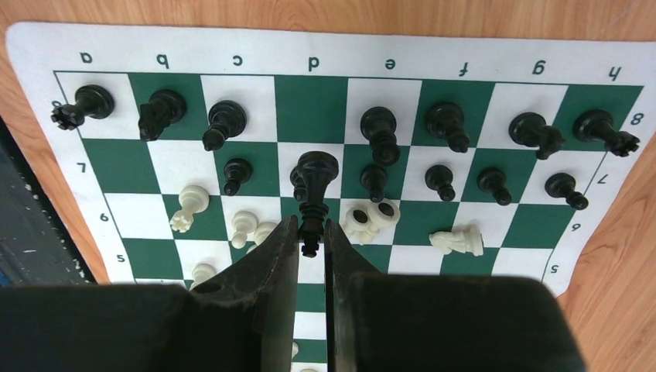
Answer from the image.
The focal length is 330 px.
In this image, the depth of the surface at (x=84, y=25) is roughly 15.5 centimeters.
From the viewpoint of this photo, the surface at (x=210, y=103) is 17.4 centimeters away.
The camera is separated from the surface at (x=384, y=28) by 15.5 centimeters.
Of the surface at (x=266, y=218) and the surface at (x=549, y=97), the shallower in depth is the surface at (x=549, y=97).
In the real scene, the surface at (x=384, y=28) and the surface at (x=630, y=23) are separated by 11.3 centimeters, point to point.
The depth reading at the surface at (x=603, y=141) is 16.6 centimeters.
